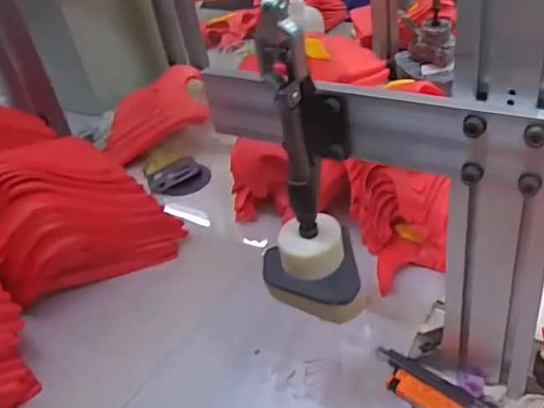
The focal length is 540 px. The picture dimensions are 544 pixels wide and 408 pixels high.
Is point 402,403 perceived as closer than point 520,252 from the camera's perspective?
No

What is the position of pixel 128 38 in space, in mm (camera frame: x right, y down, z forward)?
(-304, -358, 1169)

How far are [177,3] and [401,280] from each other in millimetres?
750

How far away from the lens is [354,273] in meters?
0.450

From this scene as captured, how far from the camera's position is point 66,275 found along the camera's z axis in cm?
71.4

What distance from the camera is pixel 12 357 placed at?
2.118ft

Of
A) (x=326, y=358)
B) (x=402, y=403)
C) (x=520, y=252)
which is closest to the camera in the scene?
(x=520, y=252)

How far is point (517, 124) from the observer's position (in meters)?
0.335

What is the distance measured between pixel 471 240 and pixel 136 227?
46.8 cm

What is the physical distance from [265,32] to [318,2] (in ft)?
3.654

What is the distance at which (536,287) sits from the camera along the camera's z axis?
1.387 feet

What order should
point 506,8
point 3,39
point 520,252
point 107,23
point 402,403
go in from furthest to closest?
point 107,23 > point 3,39 > point 402,403 > point 520,252 > point 506,8

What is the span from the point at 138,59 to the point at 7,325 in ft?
2.327

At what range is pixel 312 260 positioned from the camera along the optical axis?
44.0 centimetres

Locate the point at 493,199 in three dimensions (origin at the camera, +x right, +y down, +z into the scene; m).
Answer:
(0.168, -0.003, 0.389)

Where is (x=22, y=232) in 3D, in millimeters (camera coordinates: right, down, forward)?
(-279, 29, 660)

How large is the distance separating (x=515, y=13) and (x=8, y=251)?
0.597 metres

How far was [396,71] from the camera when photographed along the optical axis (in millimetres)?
1045

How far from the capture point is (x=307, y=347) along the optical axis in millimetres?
613

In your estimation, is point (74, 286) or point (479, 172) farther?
point (74, 286)

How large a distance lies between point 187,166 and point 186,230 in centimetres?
15.7

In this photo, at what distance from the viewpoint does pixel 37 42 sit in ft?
2.964

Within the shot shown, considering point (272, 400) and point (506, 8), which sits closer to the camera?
point (506, 8)
